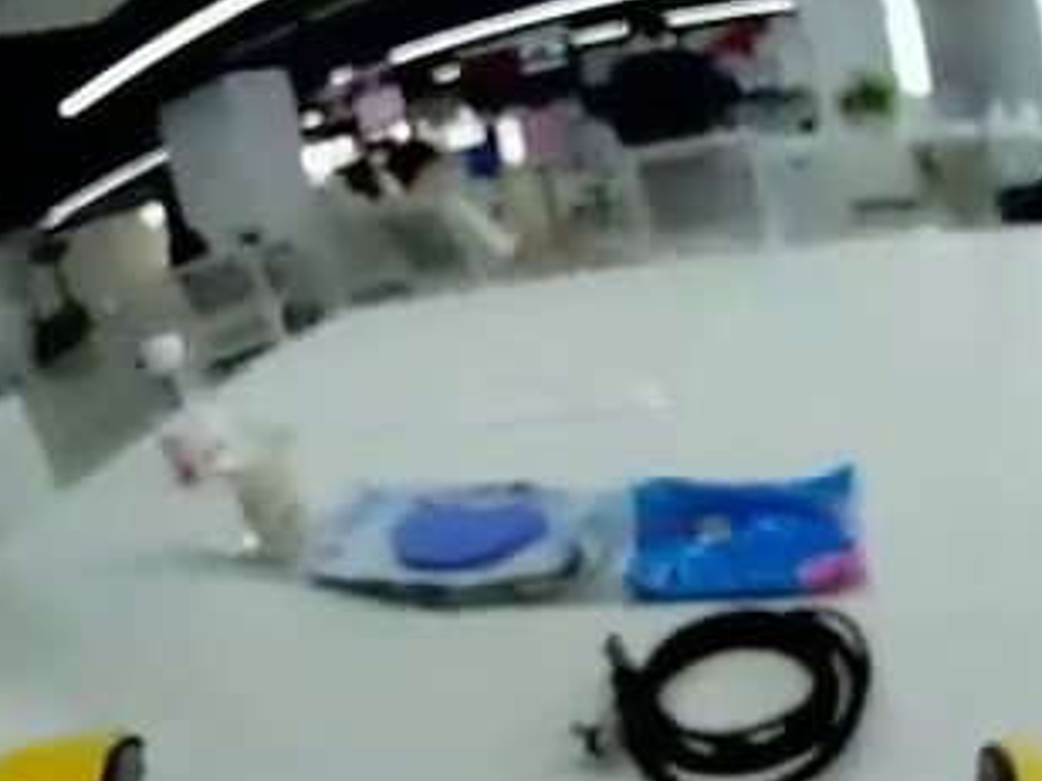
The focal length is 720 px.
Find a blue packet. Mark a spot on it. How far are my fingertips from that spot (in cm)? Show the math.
Where the fingertips would meet: at (608, 729), depth ~ 12.8 cm
Blue packet: at (749, 529), depth ~ 38.9 cm
Ahead = object depth - fingertip depth = 38.9 - 12.8 = 26.1 cm
Right of the fingertips ~ 10.1 cm
Down from the fingertips ~ -0.4 cm
Distance = sqrt(ahead**2 + right**2 + down**2) = sqrt(26.1**2 + 10.1**2 + (-0.4)**2) = 28.0 cm
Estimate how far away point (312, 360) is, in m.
1.08
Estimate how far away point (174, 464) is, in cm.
49.7
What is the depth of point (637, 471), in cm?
51.0
